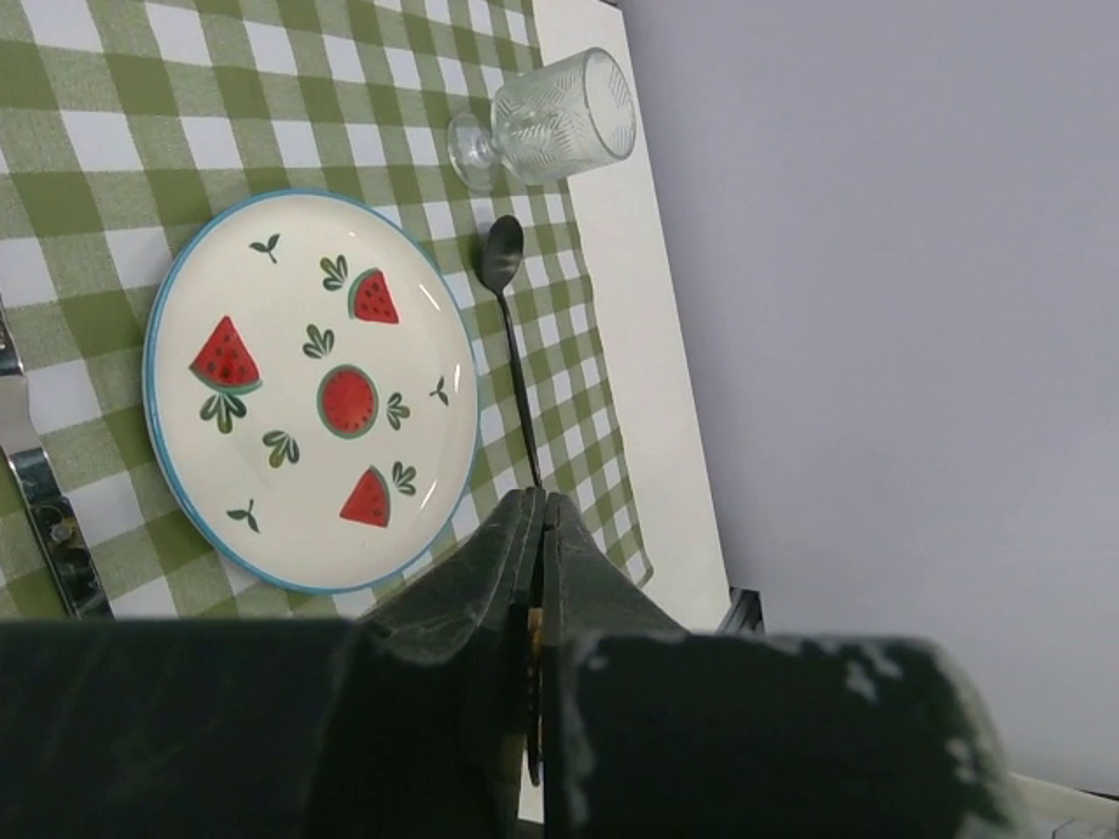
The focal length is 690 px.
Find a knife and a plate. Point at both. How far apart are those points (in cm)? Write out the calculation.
Knife: pixel (48, 507), depth: about 24.9 cm
Plate: pixel (312, 380), depth: about 35.2 cm
Offset across the image: about 8.0 cm
Depth offset = 35.2 - 24.9 = 10.3 cm
Total distance = sqrt(offset across the image^2 + depth offset^2) = sqrt(8.0^2 + 10.3^2) = 13.0 cm
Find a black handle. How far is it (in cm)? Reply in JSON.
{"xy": [511, 336], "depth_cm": 50.3}
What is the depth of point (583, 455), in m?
0.586
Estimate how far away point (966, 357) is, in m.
0.677
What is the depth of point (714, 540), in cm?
82.5
